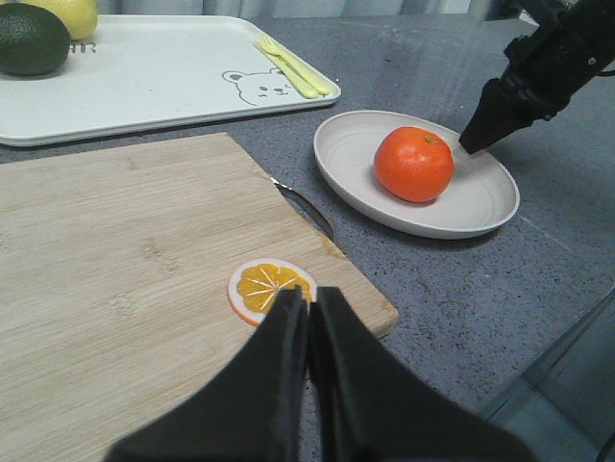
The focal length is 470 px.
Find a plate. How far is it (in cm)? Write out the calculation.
Pixel: (479, 201)
Endpoints: (314, 136), (512, 215)
Apparent span = sqrt((512 - 314)^2 + (215 - 136)^2) = 213 px
True span ≈ 19.3 cm
Distance from the camera = focal length * true span / apparent span = 470 * 19.3 / 213 = 42.6 cm
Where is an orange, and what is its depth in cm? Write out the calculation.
Pixel: (413, 159)
Endpoints: (379, 146), (449, 181)
Apparent span = sqrt((449 - 379)^2 + (181 - 146)^2) = 78 px
True span ≈ 7.0 cm
Distance from the camera = focal length * true span / apparent span = 470 * 7.0 / 78 = 42.2 cm
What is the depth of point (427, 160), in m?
0.405
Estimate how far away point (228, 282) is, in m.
0.302
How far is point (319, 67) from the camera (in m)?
0.669
